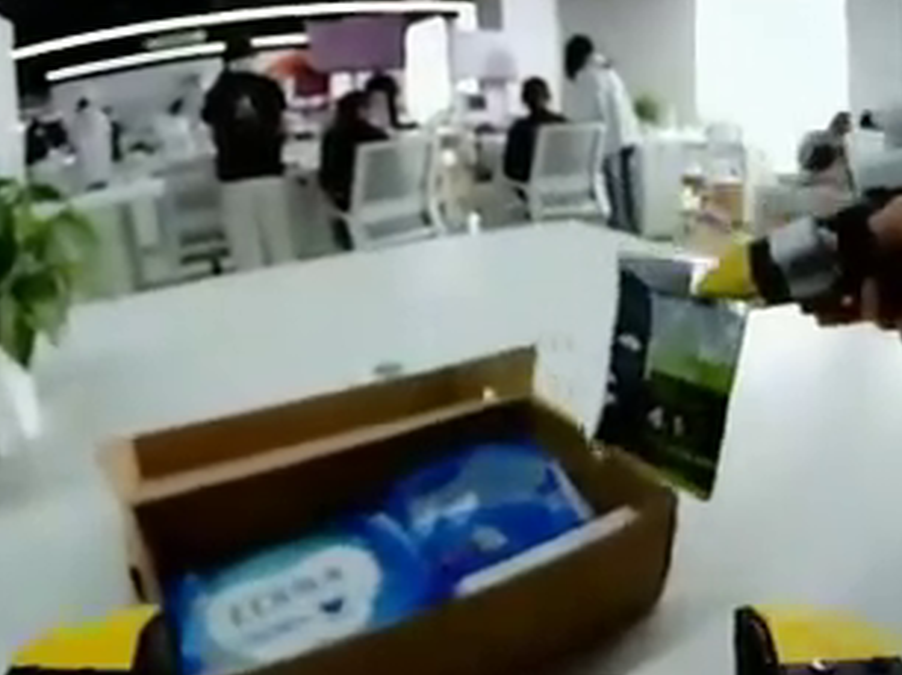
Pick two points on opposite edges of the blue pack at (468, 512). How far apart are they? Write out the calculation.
Actual size ≈ 10.7 cm
Opposite edges: (413, 542), (560, 465)
Apparent size = sqrt((560 - 413)^2 + (542 - 465)^2) = 166 px
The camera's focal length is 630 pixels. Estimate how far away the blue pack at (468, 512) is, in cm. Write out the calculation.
Depth = focal length * actual size / apparent size = 630 * 10.7 / 166 = 40.6 cm
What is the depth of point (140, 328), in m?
0.919
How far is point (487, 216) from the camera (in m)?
3.783
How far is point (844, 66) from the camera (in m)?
3.997
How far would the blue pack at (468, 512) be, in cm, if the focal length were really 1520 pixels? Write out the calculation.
Depth = focal length * actual size / apparent size = 1520 * 10.7 / 166 = 98.0 cm
